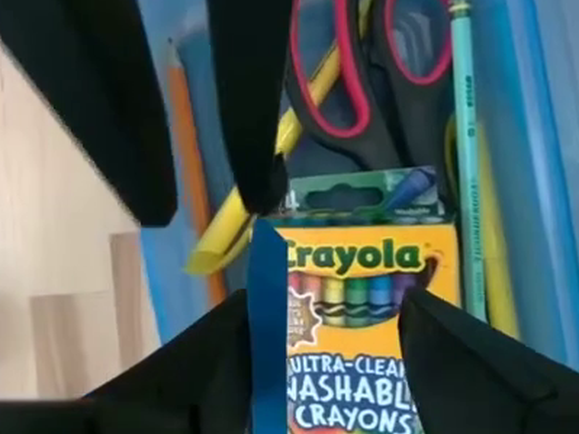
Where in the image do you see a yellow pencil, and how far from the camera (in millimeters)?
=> [225, 234], 190 millimetres
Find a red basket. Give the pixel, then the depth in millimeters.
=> I can't see the red basket here.
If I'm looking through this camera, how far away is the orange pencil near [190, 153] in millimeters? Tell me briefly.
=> The z-distance from the camera to the orange pencil near [190, 153] is 202 millimetres.
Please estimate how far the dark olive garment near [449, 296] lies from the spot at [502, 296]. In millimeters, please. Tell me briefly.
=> This photo doesn't show any dark olive garment.
